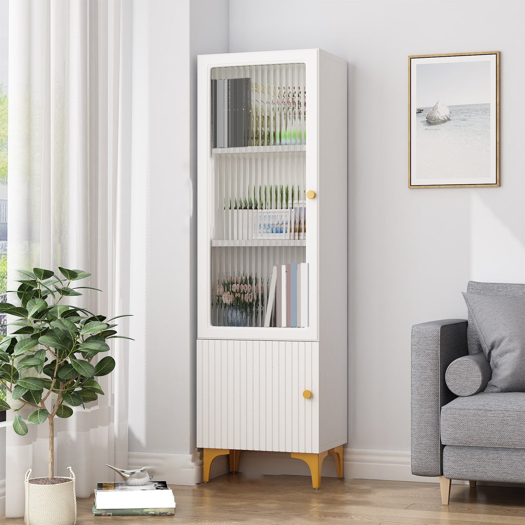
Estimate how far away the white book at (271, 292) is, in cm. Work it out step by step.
Edge pixels: (276, 266), (266, 327)
True span: about 27.3 cm
Span in the image = sqrt((276 - 266)^2 + (327 - 266)^2) = 62 px
Focal length: about 1310 px
Depth = focal length * true span / span in the image = 1310 * 27.3 / 62 = 576.8 cm
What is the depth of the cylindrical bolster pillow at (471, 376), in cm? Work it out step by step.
Edge pixels: (445, 373), (492, 373)
True span: about 17.7 cm
Span in the image = 492 - 445 = 47 px
Depth = focal length * true span / span in the image = 1310 * 17.7 / 47 = 493.3 cm
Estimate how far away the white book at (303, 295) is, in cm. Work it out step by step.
Edge pixels: (303, 262), (302, 326)
True span: about 27.9 cm
Span in the image = sqrt((303 - 302)^2 + (326 - 262)^2) = 64 px
Depth = focal length * true span / span in the image = 1310 * 27.9 / 64 = 571.1 cm
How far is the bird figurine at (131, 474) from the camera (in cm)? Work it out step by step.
Edge pixels: (107, 466), (146, 469)
True span: about 15.7 cm
Span in the image = sqrt((146 - 107)^2 + (469 - 466)^2) = 39 px
Depth = focal length * true span / span in the image = 1310 * 15.7 / 39 = 527.4 cm
